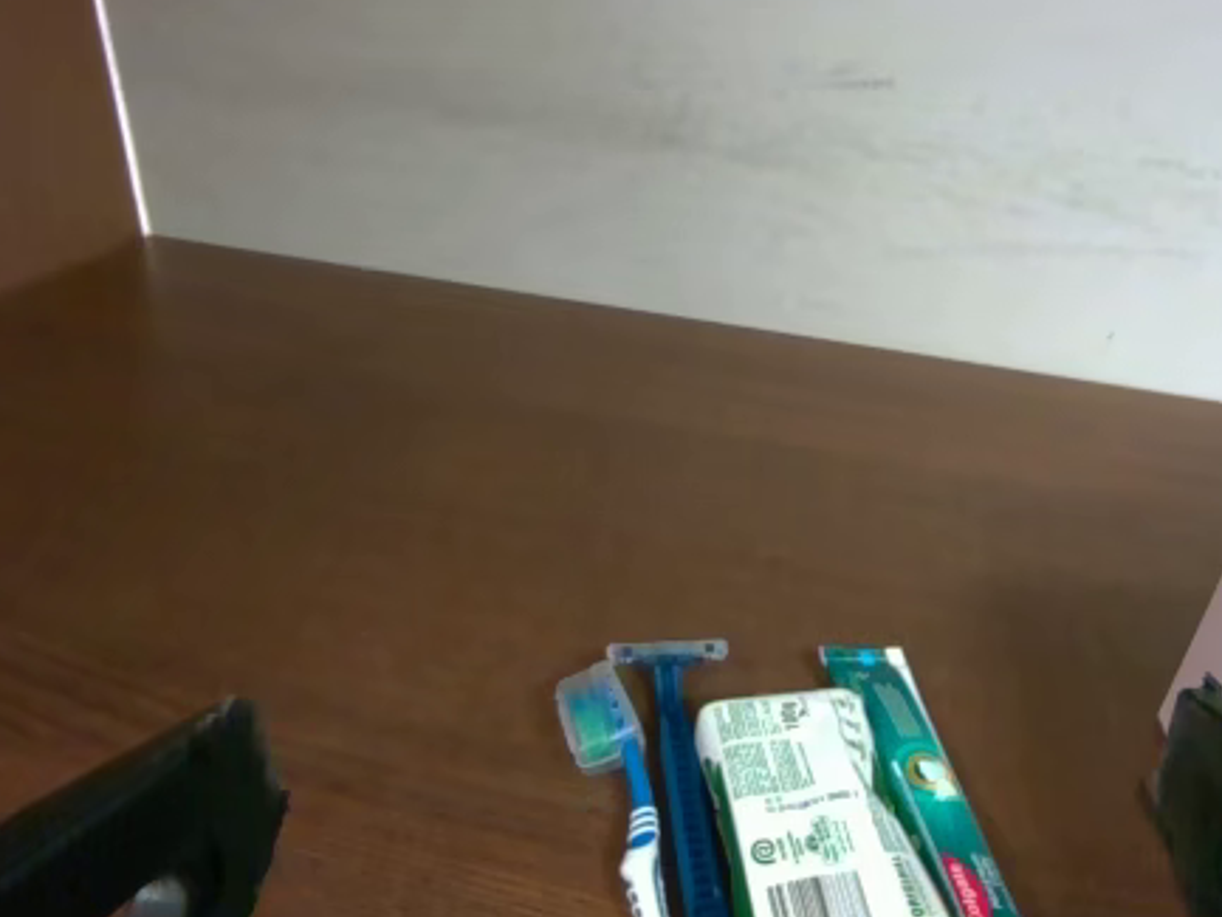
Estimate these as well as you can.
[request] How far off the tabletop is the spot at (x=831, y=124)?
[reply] 14.3 centimetres.
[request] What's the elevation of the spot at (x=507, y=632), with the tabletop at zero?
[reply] 0.0 centimetres.
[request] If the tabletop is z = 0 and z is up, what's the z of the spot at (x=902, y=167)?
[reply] 12.3 centimetres.
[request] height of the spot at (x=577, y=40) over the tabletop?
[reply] 17.6 centimetres.
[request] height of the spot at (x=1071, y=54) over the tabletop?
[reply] 20.0 centimetres.
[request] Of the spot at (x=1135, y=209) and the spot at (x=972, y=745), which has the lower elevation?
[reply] The spot at (x=972, y=745).
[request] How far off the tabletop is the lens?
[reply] 25.7 centimetres.
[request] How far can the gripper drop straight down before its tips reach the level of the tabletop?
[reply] 18.1 centimetres.
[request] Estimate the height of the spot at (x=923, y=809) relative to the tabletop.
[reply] 1.8 centimetres.
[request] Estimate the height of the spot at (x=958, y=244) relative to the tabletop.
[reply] 7.9 centimetres.
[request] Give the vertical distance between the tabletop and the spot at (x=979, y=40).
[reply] 20.2 centimetres.
